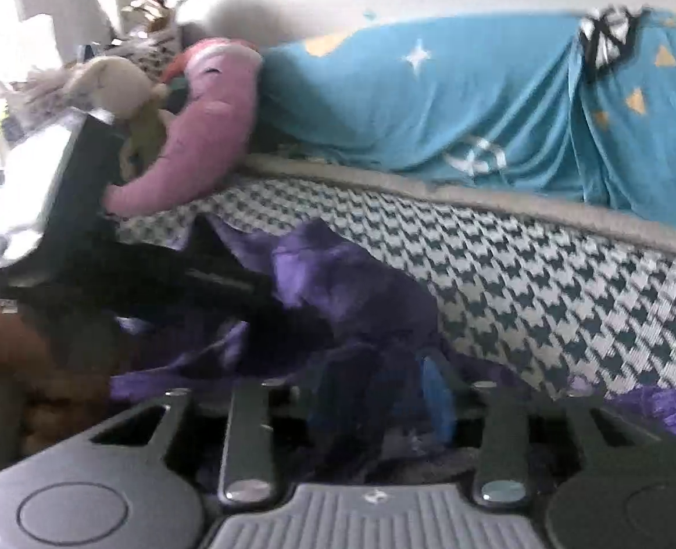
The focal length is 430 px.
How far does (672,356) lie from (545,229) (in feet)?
0.538

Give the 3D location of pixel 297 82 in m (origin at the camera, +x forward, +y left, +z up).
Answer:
(0.572, 0.061, 0.271)

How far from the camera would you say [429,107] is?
417 mm

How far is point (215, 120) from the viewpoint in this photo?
538 mm

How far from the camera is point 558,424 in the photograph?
73mm

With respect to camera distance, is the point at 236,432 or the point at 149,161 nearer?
the point at 236,432

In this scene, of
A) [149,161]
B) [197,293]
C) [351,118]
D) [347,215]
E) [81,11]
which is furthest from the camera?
[81,11]

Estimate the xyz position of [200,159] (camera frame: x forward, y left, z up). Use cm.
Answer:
(53.9, 18.3, 15.0)

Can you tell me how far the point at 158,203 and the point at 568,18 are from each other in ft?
1.737

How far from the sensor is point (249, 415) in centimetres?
7.9

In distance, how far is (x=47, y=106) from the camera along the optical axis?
636 millimetres

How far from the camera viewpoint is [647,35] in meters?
0.233

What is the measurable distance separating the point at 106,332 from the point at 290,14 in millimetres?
660

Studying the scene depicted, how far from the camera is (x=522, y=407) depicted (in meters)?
0.078

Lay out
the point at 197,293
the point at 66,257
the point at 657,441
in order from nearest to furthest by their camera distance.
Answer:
1. the point at 657,441
2. the point at 66,257
3. the point at 197,293

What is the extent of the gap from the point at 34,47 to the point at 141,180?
16.95 inches

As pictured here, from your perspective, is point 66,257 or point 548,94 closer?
point 66,257

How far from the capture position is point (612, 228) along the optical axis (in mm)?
282

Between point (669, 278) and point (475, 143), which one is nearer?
point (669, 278)

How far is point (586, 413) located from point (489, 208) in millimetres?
324

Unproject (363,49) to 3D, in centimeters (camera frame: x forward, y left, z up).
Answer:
(47.2, -2.7, 27.1)

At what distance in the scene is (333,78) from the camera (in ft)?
1.694

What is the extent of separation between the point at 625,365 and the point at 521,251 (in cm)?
13.0
